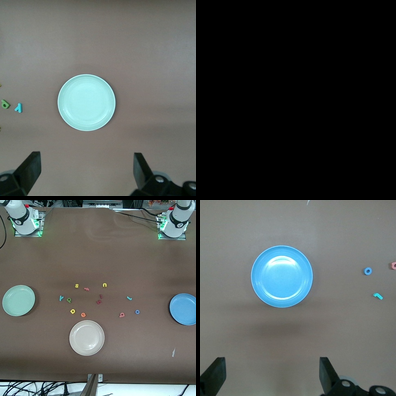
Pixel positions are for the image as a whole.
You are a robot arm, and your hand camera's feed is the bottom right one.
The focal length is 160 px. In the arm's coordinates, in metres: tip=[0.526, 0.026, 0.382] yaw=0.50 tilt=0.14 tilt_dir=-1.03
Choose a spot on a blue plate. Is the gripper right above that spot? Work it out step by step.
Blue plate: at (281, 276)
Where the gripper would land: (279, 293)
Gap right in the picture ≈ 0.010 m
Gap up in the picture ≈ 0.055 m
Picture right, in the arm's axes = (cos(yaw), sin(yaw)) = (cos(0.50), sin(0.50)) = (0.878, 0.479)
Picture up, in the arm's axes = (-sin(yaw), cos(yaw)) = (-0.479, 0.878)
Move = gap right * picture right + gap up * picture up = 0.010 * (0.878, 0.479) + 0.055 * (-0.479, 0.878) = (-0.018, 0.053) m
New position = tip + move = (0.526, 0.026) + (-0.018, 0.053) = (0.508, 0.079) m
Distance to move = sqrt((-0.018)^2 + 0.053^2) = 0.056 m
Lined up (within 0.02 m)? 0.056 >= 0.02, so no
